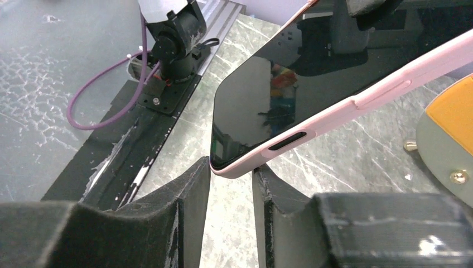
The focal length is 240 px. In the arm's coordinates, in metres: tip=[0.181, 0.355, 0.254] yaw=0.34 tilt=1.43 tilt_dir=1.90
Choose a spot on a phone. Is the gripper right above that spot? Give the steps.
Phone: at (334, 67)
Spot straight below the gripper: (231, 163)
Error right in the picture ≈ 0.036 m
Error up in the picture ≈ 0.013 m
Picture right, in the arm's axes = (cos(yaw), sin(yaw)) = (cos(0.34), sin(0.34)) = (0.943, 0.333)
Picture up, in the arm's axes = (-sin(yaw), cos(yaw)) = (-0.333, 0.943)
Move = error right × picture right + error up × picture up = 0.036 × (0.943, 0.333) + 0.013 × (-0.333, 0.943) = (0.030, 0.024) m
New position = tip + move = (0.181, 0.355) + (0.030, 0.024) = (0.211, 0.379) m
Length of the move = √(0.030² + 0.024²) = 0.038 m
Lined up (within 0.02 m)? 0.038 ≥ 0.02, so no
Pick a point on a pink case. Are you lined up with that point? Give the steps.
Pink case: at (452, 55)
Spot straight below the gripper: (231, 163)
Error right in the picture ≈ 0.059 m
Error up in the picture ≈ -0.005 m (measured parallel to the ground, though from here the point appears above the landing spot)
Picture right, in the arm's axes = (cos(yaw), sin(yaw)) = (cos(0.34), sin(0.34)) = (0.943, 0.333)
Picture up, in the arm's axes = (-sin(yaw), cos(yaw)) = (-0.333, 0.943)
Move = error right × picture right + error up × picture up = 0.059 × (0.943, 0.333) + (-0.005) × (-0.333, 0.943) = (0.057, 0.015) m
New position = tip + move = (0.181, 0.355) + (0.057, 0.015) = (0.238, 0.370) m
Length of the move = √(0.057² + 0.015²) = 0.059 m
Lined up (within 0.02 m)? 0.059 ≥ 0.02, so no
